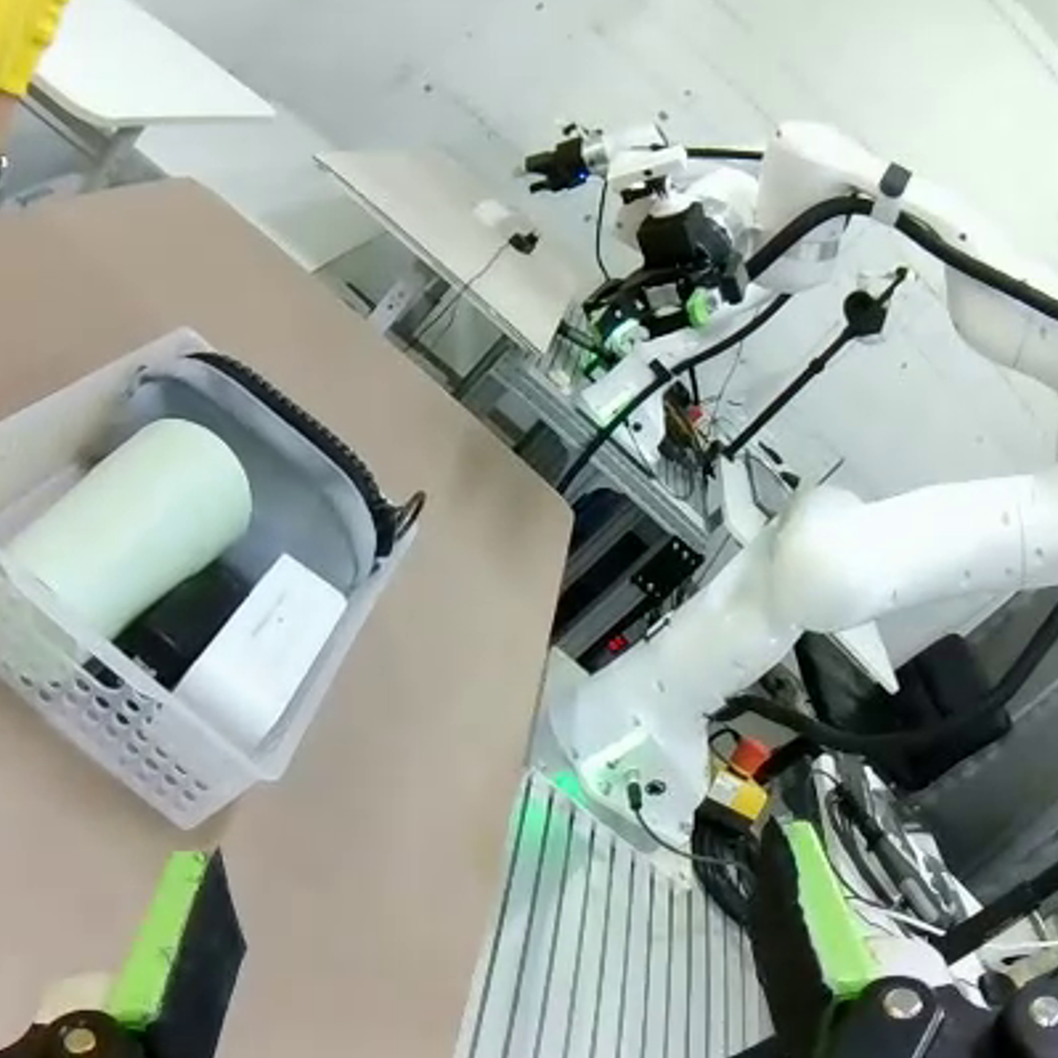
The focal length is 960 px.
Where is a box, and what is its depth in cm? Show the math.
Location: (255, 653)
Edges: (229, 621), (304, 679)
Apparent size = sqrt((304 - 229)**2 + (679 - 621)**2) = 95 px
Physical size ~ 4.8 cm
Depth = focal length * physical size / apparent size = 960 * 4.8 / 95 = 48.5 cm
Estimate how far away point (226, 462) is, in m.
0.521
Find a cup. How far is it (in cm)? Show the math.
Location: (131, 529)
Edges: (91, 472), (185, 577)
Apparent size = sqrt((185 - 91)**2 + (577 - 472)**2) = 141 px
Physical size ~ 7.4 cm
Depth = focal length * physical size / apparent size = 960 * 7.4 / 141 = 50.4 cm
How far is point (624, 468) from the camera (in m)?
1.907
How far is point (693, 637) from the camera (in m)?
0.921
